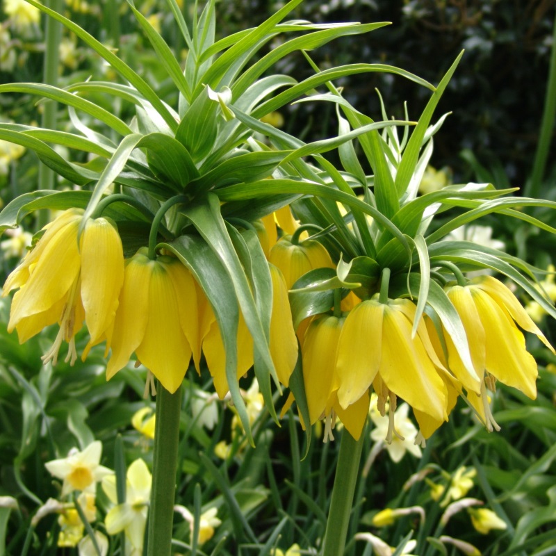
Say the depth of the yellow petal located at (165,332). Use millimetres. Answer in a sentence.

From the viewpoint of this photo, the yellow petal located at (165,332) is 466mm away.

So is the green stem segment located at (158,221) further from the camera than 920mm, would you say? Yes or no?

No

Tell me the distance from the viewpoint to the spot at (215,357). Use millimetres. Answer in a sentence.

From the viewpoint of this photo, the spot at (215,357) is 471mm away.

Find the depth of the green leaf located at (234,270). Use millimetres. Answer in a sentence.

Along the camera's viewing axis, the green leaf located at (234,270) is 442mm out.

Say how far the green stem segment located at (158,221) is from the green leaf located at (234,270). Use millimetres. Answer in a sentence.

Measured point to point, the green stem segment located at (158,221) and the green leaf located at (234,270) are 42mm apart.

i need the depth for the spot at (172,167)
Use millimetres. Answer in a sentence.

The spot at (172,167) is at a depth of 480mm.

